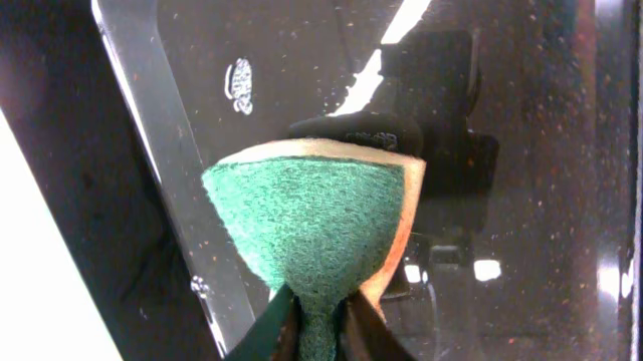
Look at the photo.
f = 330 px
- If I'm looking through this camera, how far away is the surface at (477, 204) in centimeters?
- 11.1 cm
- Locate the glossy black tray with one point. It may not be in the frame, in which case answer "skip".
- (522, 150)
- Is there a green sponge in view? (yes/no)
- yes
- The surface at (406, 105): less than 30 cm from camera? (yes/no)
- yes
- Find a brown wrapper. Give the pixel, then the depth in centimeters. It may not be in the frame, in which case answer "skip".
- skip
